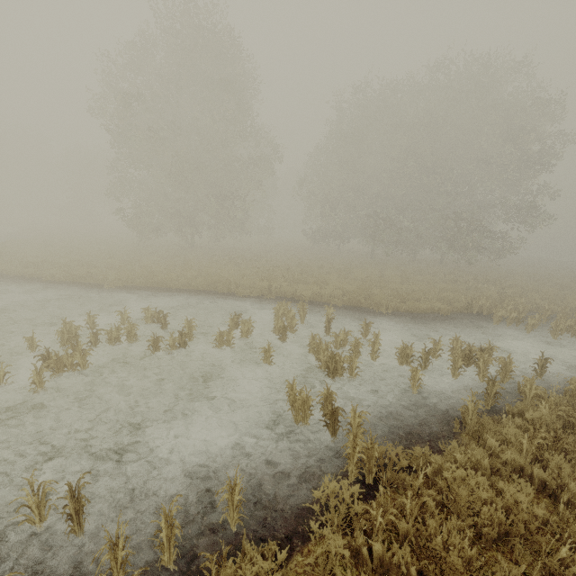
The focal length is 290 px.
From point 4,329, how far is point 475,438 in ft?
43.5

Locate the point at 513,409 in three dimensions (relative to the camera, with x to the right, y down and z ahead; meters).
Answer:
(4.87, 2.62, 6.23)

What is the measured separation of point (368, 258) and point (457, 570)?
28.4 metres

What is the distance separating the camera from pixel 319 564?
3.26m

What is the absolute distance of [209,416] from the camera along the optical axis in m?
5.85

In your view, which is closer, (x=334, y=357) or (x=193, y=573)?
(x=193, y=573)

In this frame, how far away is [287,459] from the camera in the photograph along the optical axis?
480cm

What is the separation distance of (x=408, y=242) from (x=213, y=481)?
26886 mm

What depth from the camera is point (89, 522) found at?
367 cm

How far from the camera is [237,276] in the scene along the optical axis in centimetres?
1644

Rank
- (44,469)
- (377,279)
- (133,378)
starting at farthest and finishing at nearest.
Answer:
(377,279) > (133,378) > (44,469)

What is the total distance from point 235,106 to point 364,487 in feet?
78.5

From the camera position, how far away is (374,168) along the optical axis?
99.2ft

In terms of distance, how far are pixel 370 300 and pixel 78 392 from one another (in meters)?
11.6

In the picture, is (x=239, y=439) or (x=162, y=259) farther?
(x=162, y=259)

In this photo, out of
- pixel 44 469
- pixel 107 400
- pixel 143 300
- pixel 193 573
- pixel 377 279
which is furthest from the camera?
pixel 377 279

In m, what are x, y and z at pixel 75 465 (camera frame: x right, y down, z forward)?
(-3.35, 2.80, 4.54)

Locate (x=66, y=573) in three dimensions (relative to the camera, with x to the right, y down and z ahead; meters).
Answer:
(-2.40, 3.10, 3.12)

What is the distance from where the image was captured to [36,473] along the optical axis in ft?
14.3

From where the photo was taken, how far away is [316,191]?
30781 millimetres

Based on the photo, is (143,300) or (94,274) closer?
(143,300)

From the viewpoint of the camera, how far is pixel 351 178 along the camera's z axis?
92.6 ft
